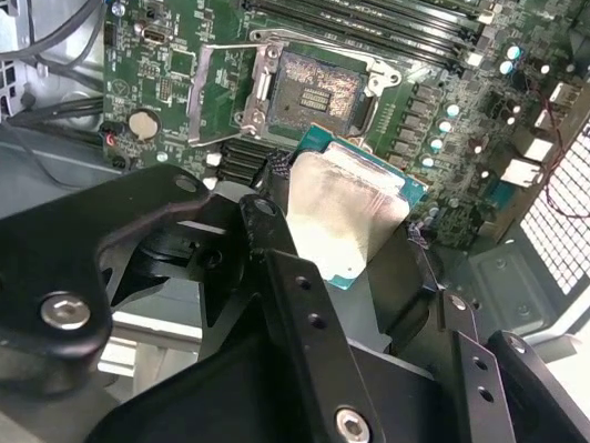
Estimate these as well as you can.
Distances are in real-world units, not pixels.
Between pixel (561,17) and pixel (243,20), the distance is 7.8 inches.
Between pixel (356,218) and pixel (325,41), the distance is 7.1 inches.
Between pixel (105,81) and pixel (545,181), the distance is 12.1 inches.
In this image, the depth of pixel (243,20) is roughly 11.1 inches.
